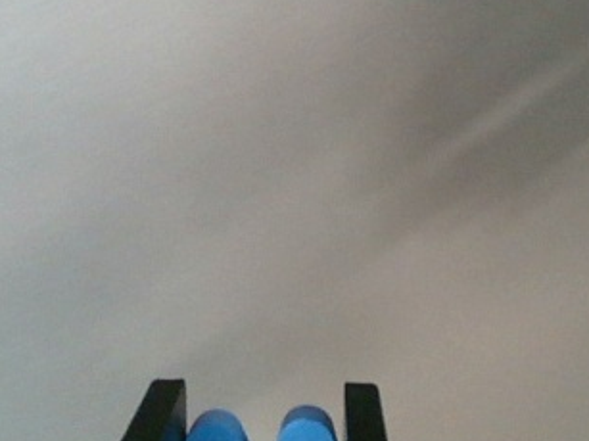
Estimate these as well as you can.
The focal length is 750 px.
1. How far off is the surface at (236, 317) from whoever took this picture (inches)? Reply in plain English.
The depth is 10.1 inches.
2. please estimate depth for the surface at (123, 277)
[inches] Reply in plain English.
9.8 inches, roughly.
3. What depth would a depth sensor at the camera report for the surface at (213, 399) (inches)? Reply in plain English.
It's about 10.7 inches away.
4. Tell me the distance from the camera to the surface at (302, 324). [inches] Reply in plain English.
10.1 inches, roughly.
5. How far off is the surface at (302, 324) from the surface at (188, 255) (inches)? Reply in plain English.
roughly 1.8 inches
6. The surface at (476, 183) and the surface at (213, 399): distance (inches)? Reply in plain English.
About 4.8 inches apart.
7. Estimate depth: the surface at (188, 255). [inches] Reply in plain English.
Maybe 9.6 inches.
